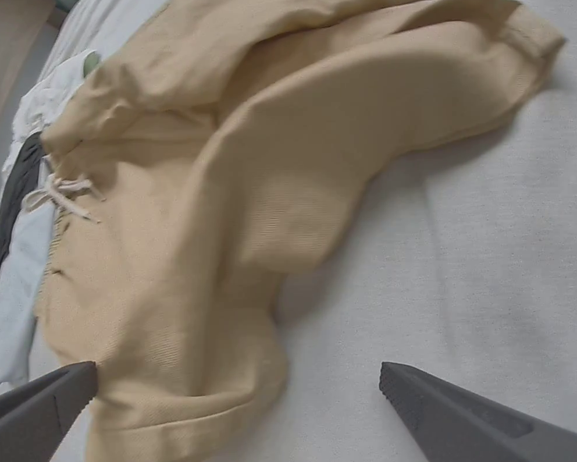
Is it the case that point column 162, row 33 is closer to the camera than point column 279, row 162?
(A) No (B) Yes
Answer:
(A)
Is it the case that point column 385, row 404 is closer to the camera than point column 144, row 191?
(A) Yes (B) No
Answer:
(A)
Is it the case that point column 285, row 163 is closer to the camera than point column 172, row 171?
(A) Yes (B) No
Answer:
(A)
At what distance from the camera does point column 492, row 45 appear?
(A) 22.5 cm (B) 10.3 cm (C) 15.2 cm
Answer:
(B)
